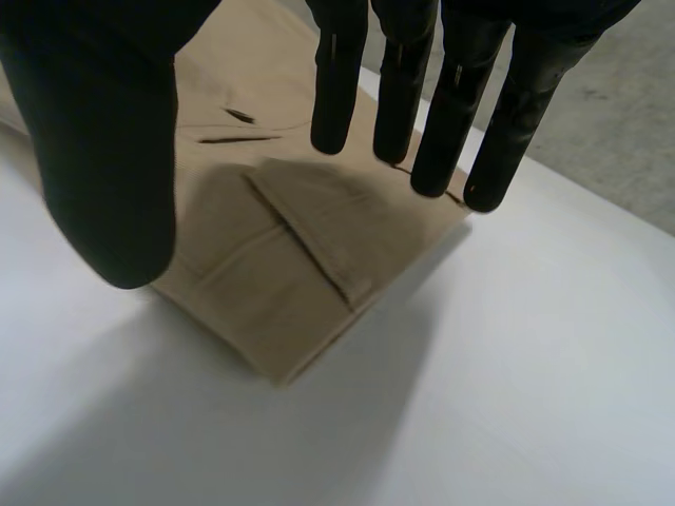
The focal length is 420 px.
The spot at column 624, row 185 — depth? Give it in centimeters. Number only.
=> 57.3
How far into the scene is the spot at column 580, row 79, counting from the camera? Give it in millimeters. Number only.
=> 546
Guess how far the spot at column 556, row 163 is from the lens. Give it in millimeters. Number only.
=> 598
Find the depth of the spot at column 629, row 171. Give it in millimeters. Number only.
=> 565
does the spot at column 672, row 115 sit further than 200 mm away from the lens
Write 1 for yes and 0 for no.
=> 1
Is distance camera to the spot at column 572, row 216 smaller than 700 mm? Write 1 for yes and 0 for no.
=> 1
